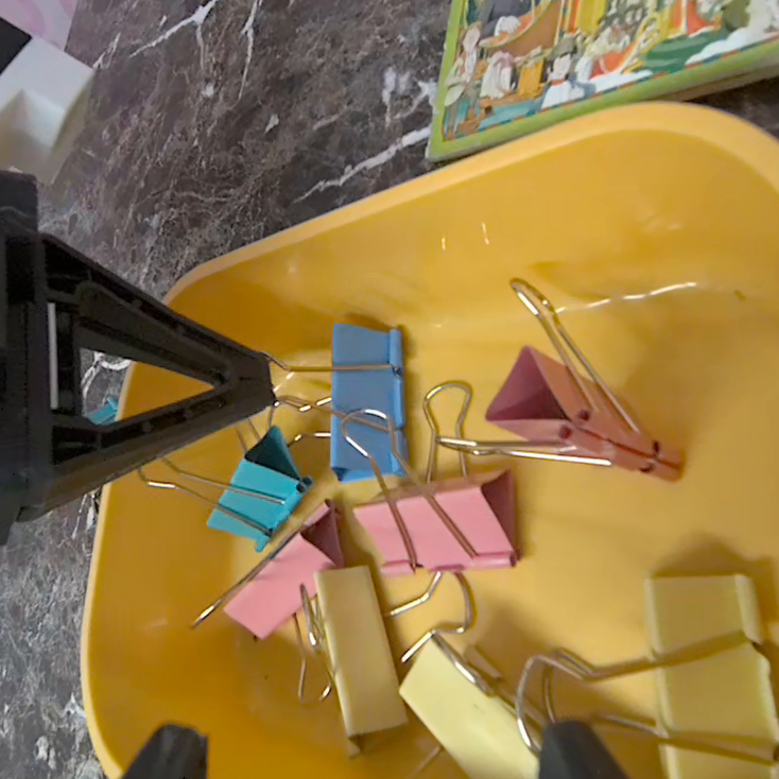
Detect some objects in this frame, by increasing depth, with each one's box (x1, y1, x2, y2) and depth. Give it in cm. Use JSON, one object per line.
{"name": "pink binder clip", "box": [354, 471, 519, 576], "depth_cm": 21.7}
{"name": "blue binder clip", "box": [330, 324, 404, 482], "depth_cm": 25.7}
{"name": "pink binder clip", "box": [222, 504, 344, 639], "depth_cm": 26.0}
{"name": "blue binder clip", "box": [207, 427, 311, 544], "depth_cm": 27.8}
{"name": "teal binder clip", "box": [135, 457, 309, 544], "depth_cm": 28.1}

